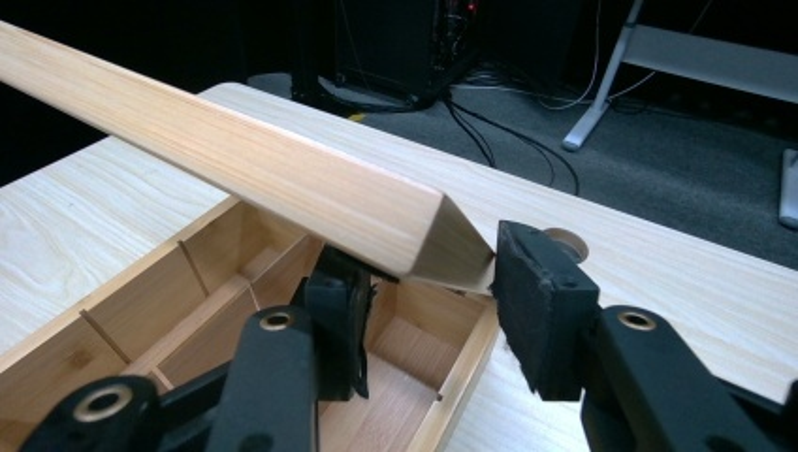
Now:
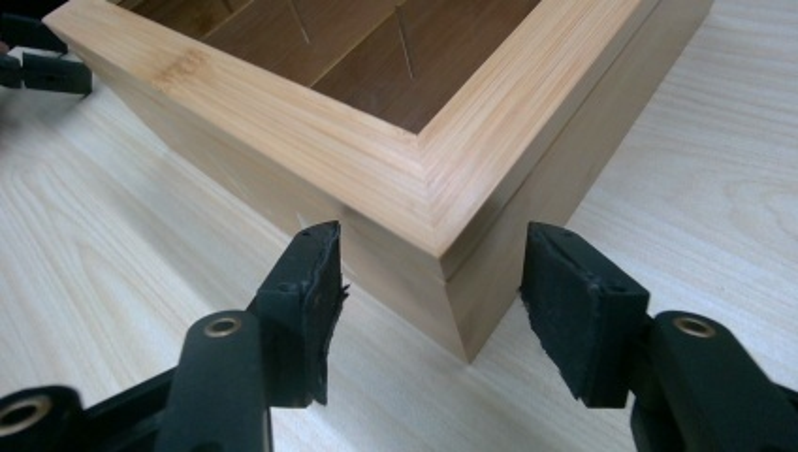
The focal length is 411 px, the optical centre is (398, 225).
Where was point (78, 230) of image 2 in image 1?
out of view
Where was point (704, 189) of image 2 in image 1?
out of view
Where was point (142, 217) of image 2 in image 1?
out of view
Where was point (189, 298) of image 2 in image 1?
out of view
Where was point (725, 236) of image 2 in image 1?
out of view
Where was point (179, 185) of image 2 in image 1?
out of view
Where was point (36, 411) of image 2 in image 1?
on the gripper
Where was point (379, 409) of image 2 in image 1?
out of view
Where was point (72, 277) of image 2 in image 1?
out of view
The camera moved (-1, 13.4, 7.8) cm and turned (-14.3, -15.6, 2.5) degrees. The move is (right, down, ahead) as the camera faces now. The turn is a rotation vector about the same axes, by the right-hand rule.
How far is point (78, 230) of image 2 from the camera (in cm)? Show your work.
In image 1: out of view, so can't triangulate
Depth ≈ 23.8 cm
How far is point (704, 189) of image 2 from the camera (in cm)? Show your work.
In image 1: out of view, so can't triangulate
Depth ≈ 16.7 cm
